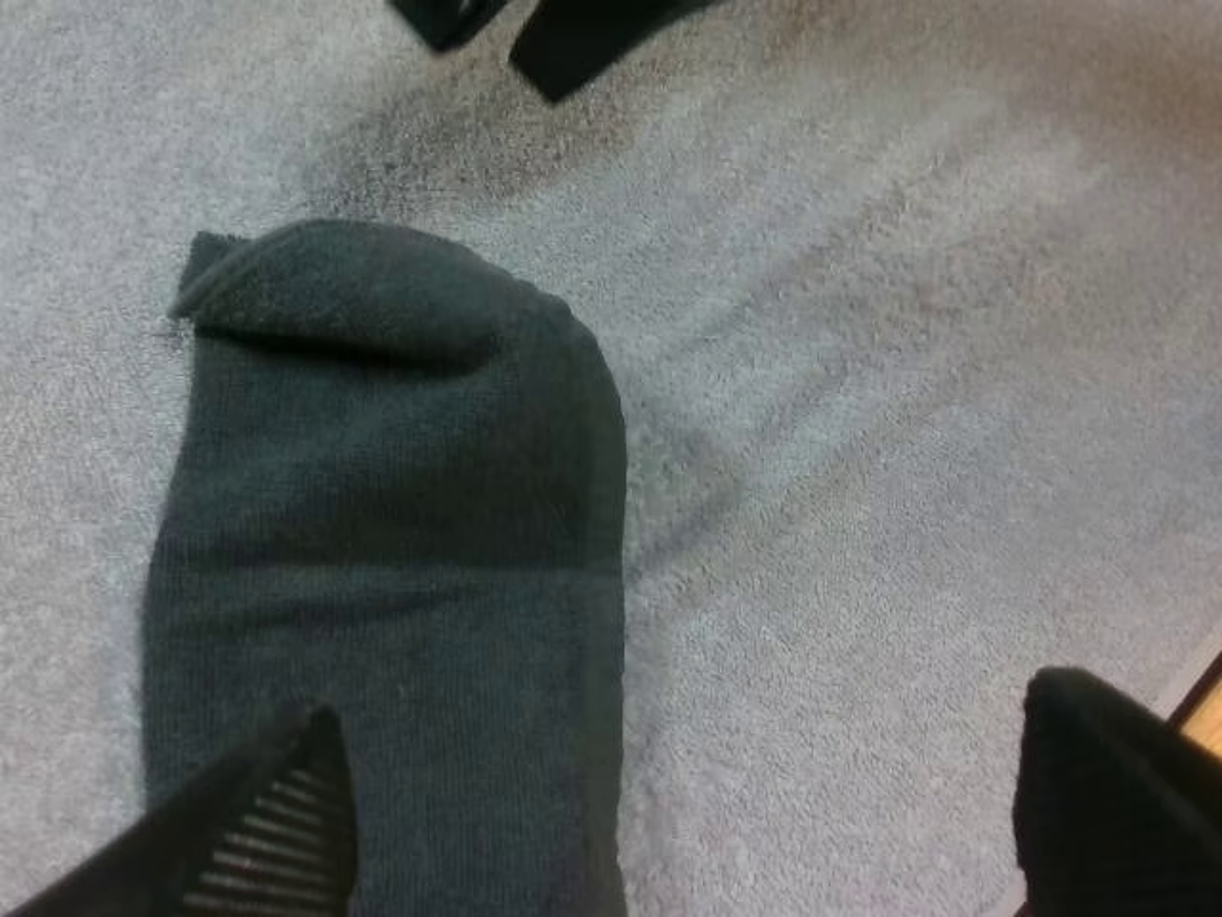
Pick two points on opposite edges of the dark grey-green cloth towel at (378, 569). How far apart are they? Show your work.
Real size ≈ 14.1 cm
Endpoints: (151, 569), (619, 569)
Apparent size = 619 - 151 = 468 px
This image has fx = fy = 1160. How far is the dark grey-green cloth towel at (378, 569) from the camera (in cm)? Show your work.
Distance = focal length * real size / apparent size = 1160 * 14.1 / 468 = 34.9 cm
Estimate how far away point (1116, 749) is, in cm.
8.4
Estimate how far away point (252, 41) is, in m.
0.43
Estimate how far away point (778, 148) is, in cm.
45.0
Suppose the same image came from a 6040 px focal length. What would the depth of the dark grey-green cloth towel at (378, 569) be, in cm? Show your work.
Distance = focal length * real size / apparent size = 6040 * 14.1 / 468 = 182.0 cm
